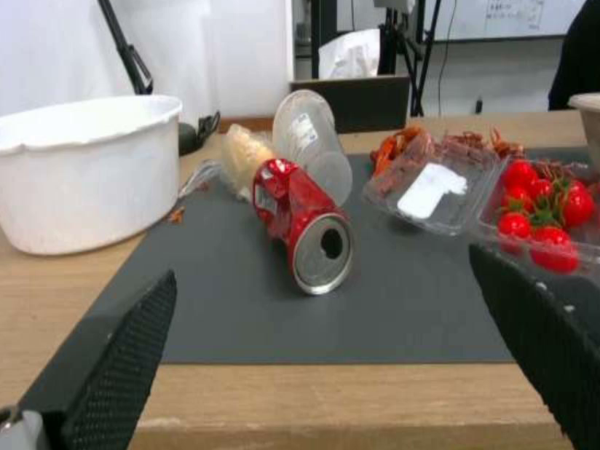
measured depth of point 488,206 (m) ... 0.334
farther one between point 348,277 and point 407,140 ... point 407,140
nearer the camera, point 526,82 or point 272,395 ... point 272,395
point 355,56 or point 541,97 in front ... point 355,56
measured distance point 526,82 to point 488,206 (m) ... 2.974
